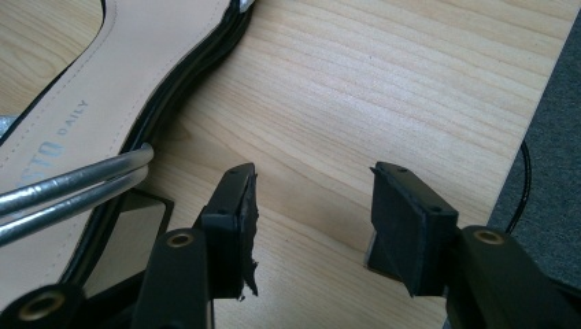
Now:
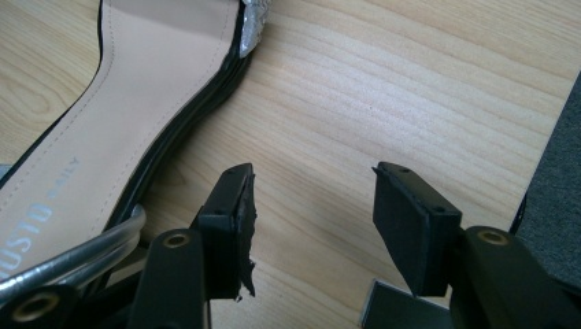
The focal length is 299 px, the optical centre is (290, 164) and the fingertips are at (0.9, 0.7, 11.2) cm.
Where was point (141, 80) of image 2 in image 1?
[144, 33]
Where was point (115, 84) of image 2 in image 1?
[119, 37]
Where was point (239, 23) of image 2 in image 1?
out of view
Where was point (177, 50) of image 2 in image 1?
[178, 5]
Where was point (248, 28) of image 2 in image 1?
out of view
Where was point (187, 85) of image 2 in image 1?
[188, 37]
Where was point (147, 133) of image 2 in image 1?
[151, 79]
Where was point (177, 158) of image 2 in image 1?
[180, 112]
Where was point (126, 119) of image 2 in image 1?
[131, 68]
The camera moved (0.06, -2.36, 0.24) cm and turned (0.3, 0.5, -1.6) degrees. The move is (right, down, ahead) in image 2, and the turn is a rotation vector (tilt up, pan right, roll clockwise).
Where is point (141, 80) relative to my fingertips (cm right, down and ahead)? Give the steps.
In image 1: (144, 33)
Lens distortion: small
Without the rotation = (144, 33) rotated by (-0.3, -0.5, 1.6) degrees = (145, 30)
Shift in y = 30 - 80 = -50 px
Pixels from centre = 30 - 164 = -134 px
Depth = (focal length · move down - pixels from centre · move ahead) / shift = (299 · (-2.36) - (-134) · 0.24) / (-50) = (-705.64 - (-32.16)) / (-50) = -673.48 / (-50) = 13.5 cm
Right of the camera = (x - centre x) · depth / focal length = (141 - 290) · 13.5 / 299 = -6.7 cm
Down from the camera = (y - centre y) · depth / focal length = (80 - 164) · 13.5 / 299 = -3.8 cm
From the fingertips = (right, down, depth) - fingertips = (-6.7, -3.8, 13.5) - (0.9, 0.7, 11.2) = (-7.6, -4.5, 2.3) cm
Is that point where the fingertips would close? no
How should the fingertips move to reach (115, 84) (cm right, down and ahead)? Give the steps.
In image 1: (119, 37)
Lens distortion: small
Without the rotation = (119, 37) rotated by (-0.3, -0.5, 1.6) degrees = (120, 33)
Shift in y = 33 - 84 = -51 px
Pixels from centre = 33 - 164 = -131 px
Depth = (focal length · move down - pixels from centre · move ahead) / shift = (299 · (-2.36) - (-131) · 0.24) / (-51) = (-705.64 - (-31.44)) / (-51) = -674.2 / (-51) = 13.2 cm
Right of the camera = (x - centre x) · depth / focal length = (115 - 290) · 13.2 / 299 = -7.7 cm
Down from the camera = (y - centre y) · depth / focal length = (84 - 164) · 13.2 / 299 = -3.5 cm
From the fingertips = (right, down, depth) - fingertips = (-7.7, -3.5, 13.2) - (0.9, 0.7, 11.2) = (-8.6, -4.2, 2.0) cm
Is that point where the fingertips would close? no
